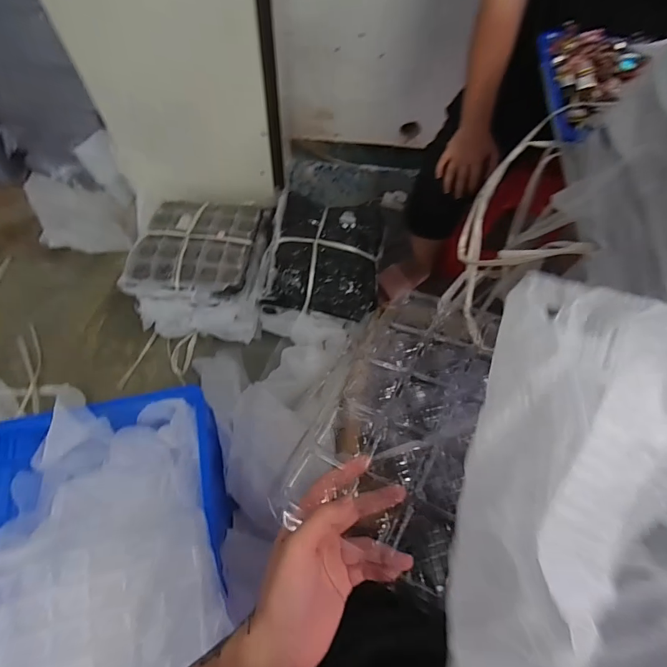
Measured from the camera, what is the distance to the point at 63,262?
1289mm

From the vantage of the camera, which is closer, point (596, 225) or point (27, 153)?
point (596, 225)

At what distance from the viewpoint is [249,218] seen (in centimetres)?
109.8

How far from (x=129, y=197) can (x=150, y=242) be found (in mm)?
340

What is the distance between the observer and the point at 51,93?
3.859 ft

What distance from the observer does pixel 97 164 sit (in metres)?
1.186

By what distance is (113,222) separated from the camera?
4.127ft

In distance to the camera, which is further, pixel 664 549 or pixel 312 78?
pixel 312 78

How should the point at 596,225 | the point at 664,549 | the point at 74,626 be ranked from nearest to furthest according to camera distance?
the point at 664,549, the point at 596,225, the point at 74,626

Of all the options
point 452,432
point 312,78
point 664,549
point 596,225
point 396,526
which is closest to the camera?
point 664,549

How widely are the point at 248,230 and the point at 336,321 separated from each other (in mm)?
347

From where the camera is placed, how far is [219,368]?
3.421ft

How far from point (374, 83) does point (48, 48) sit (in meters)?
0.948

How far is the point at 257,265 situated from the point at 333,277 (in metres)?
0.220

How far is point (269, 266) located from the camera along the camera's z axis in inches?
40.42

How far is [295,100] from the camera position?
1.231 m

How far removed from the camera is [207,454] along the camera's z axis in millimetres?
789

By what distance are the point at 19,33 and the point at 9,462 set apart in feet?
3.647

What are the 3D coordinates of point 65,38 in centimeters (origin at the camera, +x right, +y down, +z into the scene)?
(-56.2, -61.9, 82.5)

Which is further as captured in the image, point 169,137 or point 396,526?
point 169,137

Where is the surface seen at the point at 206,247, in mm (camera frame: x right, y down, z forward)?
(-331, -225, 1025)

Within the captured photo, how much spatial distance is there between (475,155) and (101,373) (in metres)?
1.102

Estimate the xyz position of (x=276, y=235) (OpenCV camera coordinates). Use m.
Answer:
(-0.154, -0.264, 1.064)
